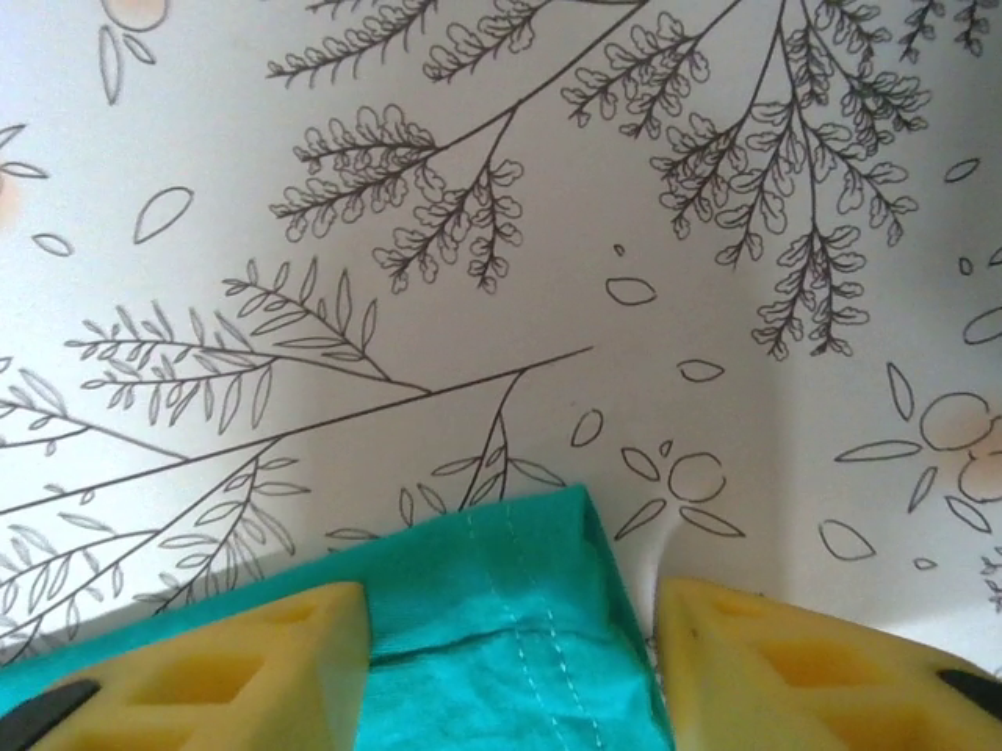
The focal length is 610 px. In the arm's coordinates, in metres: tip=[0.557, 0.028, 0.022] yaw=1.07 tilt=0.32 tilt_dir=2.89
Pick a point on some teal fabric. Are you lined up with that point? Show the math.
Teal fabric: pixel (509, 642)
Where the gripper would land: (513, 607)
Gap right in the picture ≈ -0.001 m
Gap up in the picture ≈ -0.005 m
Picture right, in the arm's axes = (cos(yaw), sin(yaw)) = (cos(1.07), sin(1.07)) = (0.480, 0.877)
Picture up, in the arm's axes = (-sin(yaw), cos(yaw)) = (-0.877, 0.480)
Move = gap right × picture right + gap up × picture up = -0.001 × (0.480, 0.877) + (-0.005) × (-0.877, 0.480) = (0.004, -0.003) m
New position = tip + move = (0.557, 0.028) + (0.004, -0.003) = (0.561, 0.025) m
Length of the move = √(0.004² + (-0.003)²) = 0.005 m
Lined up (within 0.02 m)? 0.005 < 0.02, so yes
